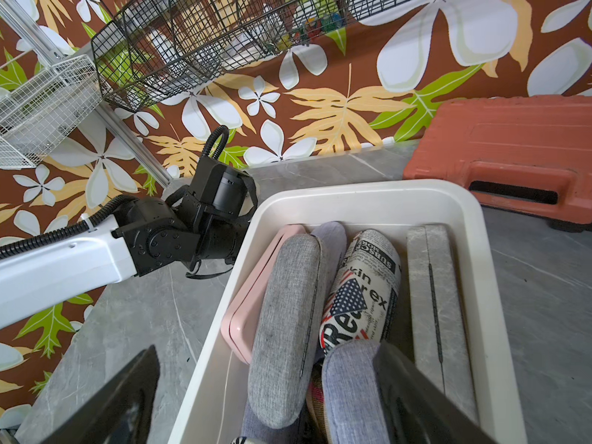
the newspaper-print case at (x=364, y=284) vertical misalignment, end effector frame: Down 7.0 centimetres.
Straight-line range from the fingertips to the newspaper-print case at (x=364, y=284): 17.7 centimetres.
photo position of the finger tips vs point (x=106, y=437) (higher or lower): Higher.
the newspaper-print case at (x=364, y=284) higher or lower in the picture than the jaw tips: Higher.
